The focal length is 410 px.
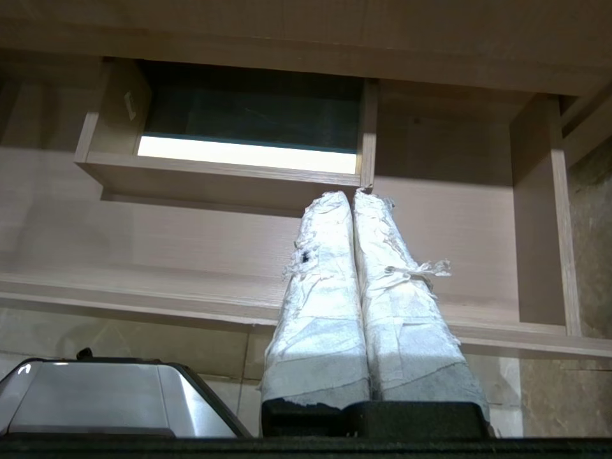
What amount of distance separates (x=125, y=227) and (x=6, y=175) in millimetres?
231

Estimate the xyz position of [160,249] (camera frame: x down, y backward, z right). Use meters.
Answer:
(0.032, -0.650, -0.227)

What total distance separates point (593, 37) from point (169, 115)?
644 millimetres

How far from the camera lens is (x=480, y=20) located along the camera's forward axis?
1.409 feet

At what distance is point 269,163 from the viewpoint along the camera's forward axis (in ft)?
2.370

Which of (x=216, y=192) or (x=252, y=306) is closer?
(x=252, y=306)

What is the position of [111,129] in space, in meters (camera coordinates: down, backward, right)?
(-0.152, -0.632, -0.297)

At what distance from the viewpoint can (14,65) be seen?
2.297 ft

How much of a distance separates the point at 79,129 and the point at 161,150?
13.8cm

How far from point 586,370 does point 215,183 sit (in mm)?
650

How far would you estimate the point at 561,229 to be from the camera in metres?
0.531

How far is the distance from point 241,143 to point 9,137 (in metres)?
0.392

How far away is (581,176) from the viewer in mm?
678

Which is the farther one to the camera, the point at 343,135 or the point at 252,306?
the point at 343,135

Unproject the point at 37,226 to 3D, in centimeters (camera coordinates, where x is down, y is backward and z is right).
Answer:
(-0.4, -66.7, -43.2)

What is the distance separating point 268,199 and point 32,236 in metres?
0.387

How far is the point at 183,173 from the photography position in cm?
57.6

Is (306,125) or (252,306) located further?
(306,125)

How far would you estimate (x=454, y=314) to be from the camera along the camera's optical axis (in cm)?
62.0

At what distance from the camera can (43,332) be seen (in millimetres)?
844

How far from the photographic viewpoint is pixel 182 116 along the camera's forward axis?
0.752 metres
